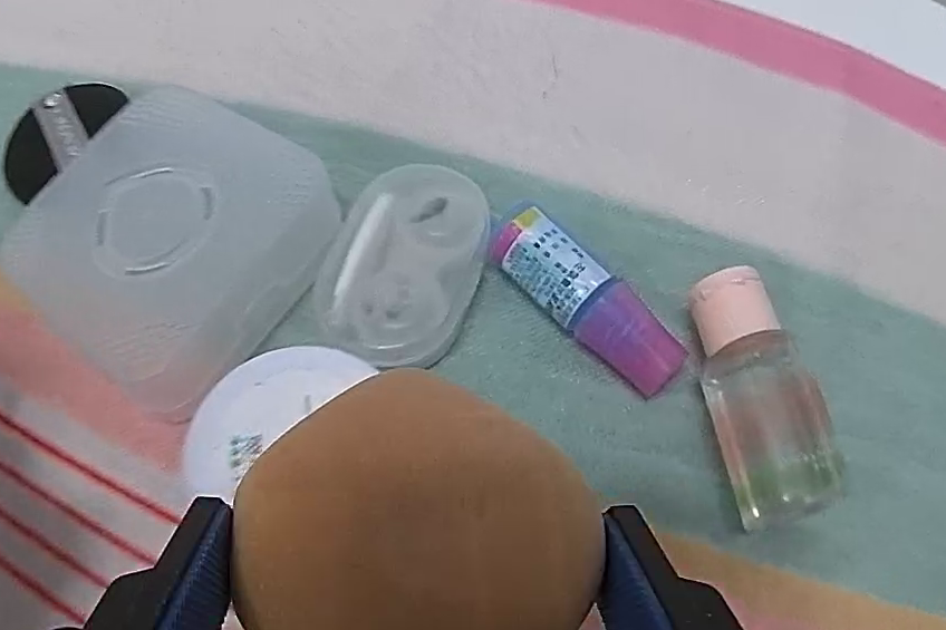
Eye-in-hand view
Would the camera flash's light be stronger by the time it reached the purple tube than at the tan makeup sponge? no
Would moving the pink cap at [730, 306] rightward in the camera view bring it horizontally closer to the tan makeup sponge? no
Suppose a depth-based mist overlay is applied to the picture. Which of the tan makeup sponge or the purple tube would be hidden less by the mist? the tan makeup sponge
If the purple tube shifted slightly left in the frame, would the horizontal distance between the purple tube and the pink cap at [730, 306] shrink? no
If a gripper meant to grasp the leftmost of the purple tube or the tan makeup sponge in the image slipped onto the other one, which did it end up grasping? the purple tube
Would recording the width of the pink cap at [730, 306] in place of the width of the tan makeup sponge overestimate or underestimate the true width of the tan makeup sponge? underestimate
